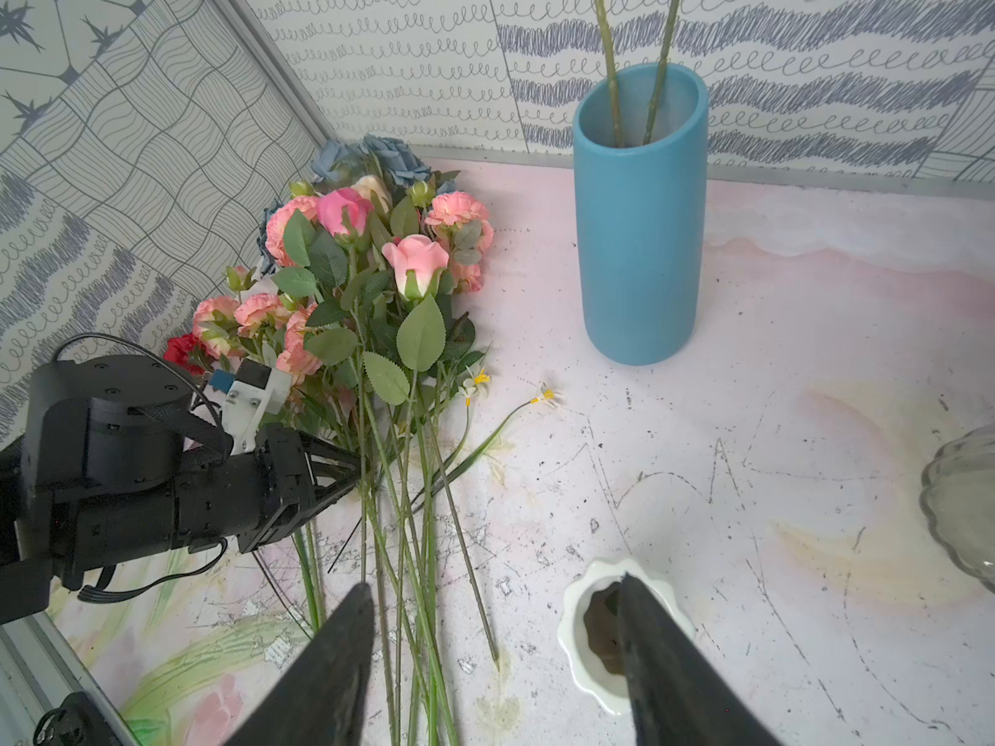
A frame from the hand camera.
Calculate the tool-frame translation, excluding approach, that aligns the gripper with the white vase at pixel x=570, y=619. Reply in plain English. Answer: Move 0.032 m right and 0.077 m down.
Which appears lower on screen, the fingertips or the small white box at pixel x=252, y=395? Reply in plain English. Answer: In the picture, the fingertips appear lower than the small white box at pixel x=252, y=395.
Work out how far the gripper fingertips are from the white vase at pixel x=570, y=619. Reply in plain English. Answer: Something like 0.096 m.
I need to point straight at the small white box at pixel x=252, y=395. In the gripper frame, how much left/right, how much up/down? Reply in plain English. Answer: Go 0.208 m left and 0.095 m down.
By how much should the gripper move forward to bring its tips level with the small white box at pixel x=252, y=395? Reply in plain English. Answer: It's 0.248 m.
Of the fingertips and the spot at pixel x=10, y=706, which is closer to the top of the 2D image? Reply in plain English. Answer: The fingertips are nearer the top of the 2D image than the spot at pixel x=10, y=706.
